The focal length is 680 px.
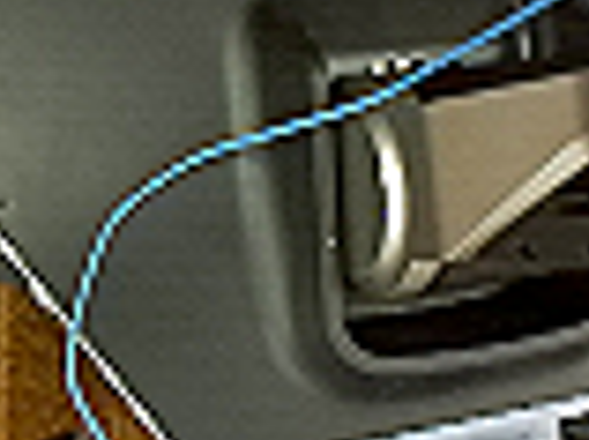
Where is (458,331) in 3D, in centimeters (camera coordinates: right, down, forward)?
(9.8, 6.8, 44.5)

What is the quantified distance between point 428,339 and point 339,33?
20.3 cm

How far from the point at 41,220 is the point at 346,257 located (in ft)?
0.562

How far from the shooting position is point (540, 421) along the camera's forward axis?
0.496m

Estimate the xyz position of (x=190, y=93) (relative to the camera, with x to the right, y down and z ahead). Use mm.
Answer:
(-62, -75, 393)

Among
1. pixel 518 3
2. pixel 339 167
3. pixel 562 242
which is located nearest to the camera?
pixel 562 242

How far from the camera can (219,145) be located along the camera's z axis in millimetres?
385

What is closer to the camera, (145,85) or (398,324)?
(145,85)

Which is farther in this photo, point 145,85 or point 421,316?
point 421,316

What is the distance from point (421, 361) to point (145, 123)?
210 millimetres

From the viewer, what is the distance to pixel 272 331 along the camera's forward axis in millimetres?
420

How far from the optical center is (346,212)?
0.368 meters

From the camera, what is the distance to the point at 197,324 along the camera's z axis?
0.404m

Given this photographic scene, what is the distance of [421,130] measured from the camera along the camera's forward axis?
0.327 meters

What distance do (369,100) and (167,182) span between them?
0.410ft

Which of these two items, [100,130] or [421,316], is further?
[421,316]

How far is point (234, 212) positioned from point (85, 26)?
0.140m

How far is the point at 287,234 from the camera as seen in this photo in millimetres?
406

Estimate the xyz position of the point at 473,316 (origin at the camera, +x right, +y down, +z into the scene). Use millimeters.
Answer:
(111, 61, 463)

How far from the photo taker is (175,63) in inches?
15.37

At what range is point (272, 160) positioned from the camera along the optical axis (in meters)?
0.401

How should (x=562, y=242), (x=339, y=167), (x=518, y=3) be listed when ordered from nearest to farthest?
1. (x=562, y=242)
2. (x=339, y=167)
3. (x=518, y=3)

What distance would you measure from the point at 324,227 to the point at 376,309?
0.089m
